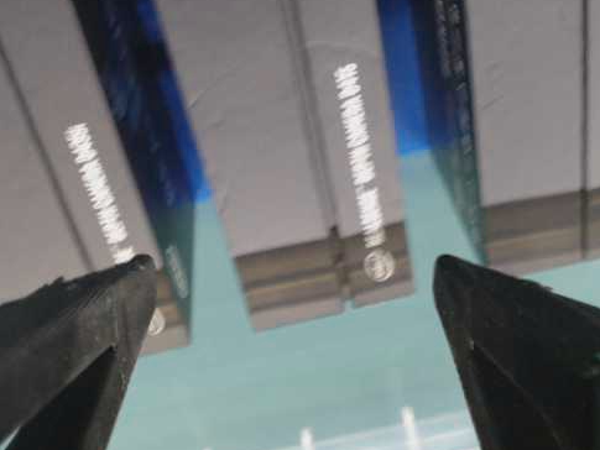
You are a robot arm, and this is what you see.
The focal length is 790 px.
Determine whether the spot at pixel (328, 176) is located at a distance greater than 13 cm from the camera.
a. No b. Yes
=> b
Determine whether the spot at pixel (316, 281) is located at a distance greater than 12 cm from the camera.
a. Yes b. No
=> a
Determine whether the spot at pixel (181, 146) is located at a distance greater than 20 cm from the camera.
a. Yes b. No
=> a
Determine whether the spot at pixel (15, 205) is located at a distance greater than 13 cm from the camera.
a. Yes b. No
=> a
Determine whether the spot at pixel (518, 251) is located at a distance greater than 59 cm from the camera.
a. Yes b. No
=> b
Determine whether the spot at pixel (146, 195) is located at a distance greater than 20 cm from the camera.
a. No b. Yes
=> b
